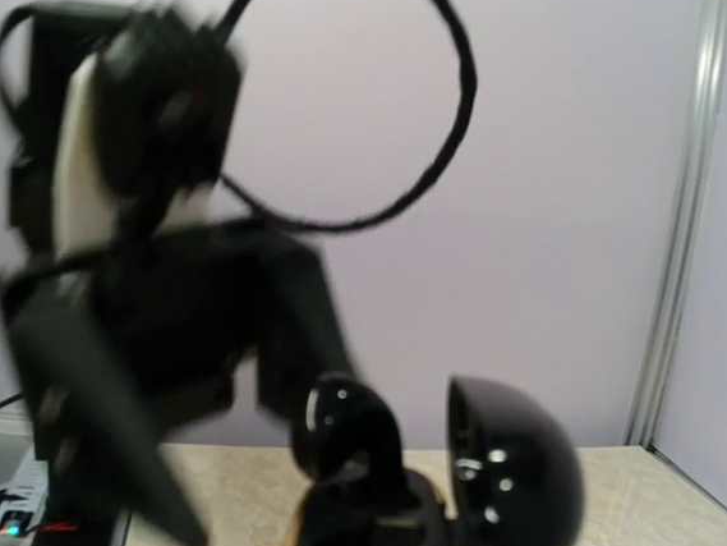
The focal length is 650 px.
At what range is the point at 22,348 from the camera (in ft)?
0.542

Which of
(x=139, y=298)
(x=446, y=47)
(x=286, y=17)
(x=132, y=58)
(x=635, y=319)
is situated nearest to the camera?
(x=132, y=58)

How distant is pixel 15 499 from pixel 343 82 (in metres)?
0.583

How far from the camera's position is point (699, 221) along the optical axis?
88.9cm

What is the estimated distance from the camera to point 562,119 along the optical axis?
83.4 centimetres

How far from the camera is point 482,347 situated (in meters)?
0.884

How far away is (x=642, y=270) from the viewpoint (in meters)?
0.919

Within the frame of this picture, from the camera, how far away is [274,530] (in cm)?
62.0

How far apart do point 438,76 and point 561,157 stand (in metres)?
0.205

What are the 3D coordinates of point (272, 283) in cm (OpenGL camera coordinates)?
(-3.0, -0.3, -21.6)

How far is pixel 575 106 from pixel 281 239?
2.355 feet

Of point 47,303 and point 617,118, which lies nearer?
point 47,303

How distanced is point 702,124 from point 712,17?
6.16 inches

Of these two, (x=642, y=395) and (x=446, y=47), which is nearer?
(x=446, y=47)

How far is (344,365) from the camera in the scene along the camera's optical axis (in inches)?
7.57

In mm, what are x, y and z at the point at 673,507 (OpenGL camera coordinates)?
(389, -293, -746)

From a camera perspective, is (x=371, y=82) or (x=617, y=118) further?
(x=617, y=118)

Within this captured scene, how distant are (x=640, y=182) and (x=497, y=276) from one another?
25.6cm

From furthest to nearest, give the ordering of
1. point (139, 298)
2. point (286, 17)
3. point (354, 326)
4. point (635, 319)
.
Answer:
point (635, 319)
point (354, 326)
point (286, 17)
point (139, 298)

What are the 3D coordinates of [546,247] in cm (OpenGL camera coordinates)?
(24.9, 3.5, -87.2)

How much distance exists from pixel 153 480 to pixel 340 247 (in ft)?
2.162

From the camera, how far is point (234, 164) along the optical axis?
75.5 cm

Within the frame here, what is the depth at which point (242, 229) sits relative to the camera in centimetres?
22.9
